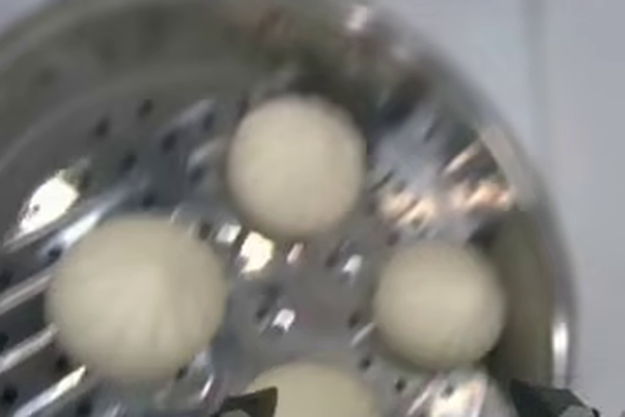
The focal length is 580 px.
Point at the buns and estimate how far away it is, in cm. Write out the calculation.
Pixel: (138, 297)
Edges: (73, 358), (201, 242)
Apparent span = √((201 - 73)² + (358 - 242)²) = 173 px
Physical span ≈ 7.1 cm
Depth = focal length × physical span / apparent span = 580 × 7.1 / 173 = 23.8 cm
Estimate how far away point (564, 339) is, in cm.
28.9
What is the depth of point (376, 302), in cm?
32.0
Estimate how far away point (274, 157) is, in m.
0.296
